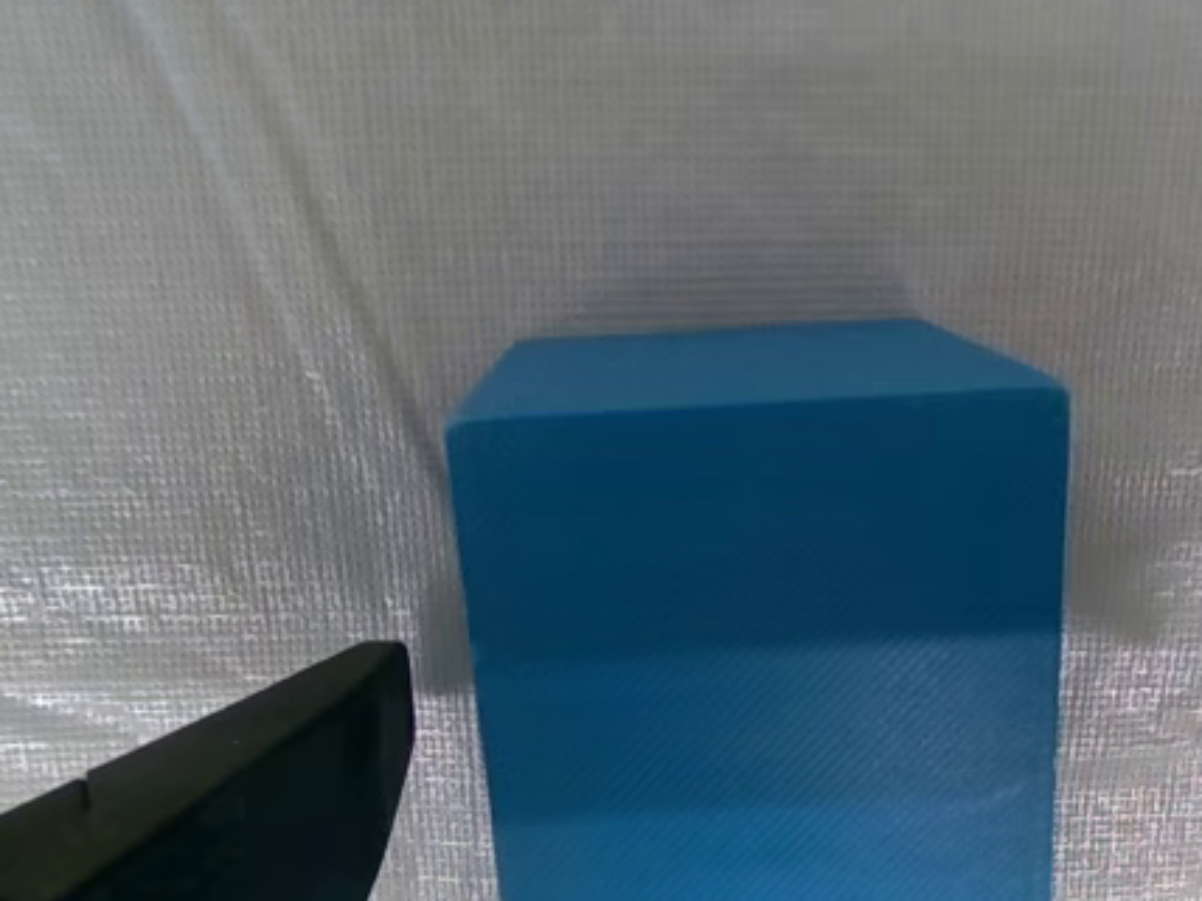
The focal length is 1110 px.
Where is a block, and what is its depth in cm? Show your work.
Location: (765, 548)
Edges: (484, 746), (1054, 746)
Size in the image = 1054 - 484 = 570 px
True size ≈ 3.9 cm
Distance from the camera = focal length * true size / size in the image = 1110 * 3.9 / 570 = 7.6 cm
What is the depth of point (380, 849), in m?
0.10
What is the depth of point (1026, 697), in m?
0.07
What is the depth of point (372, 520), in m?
0.10
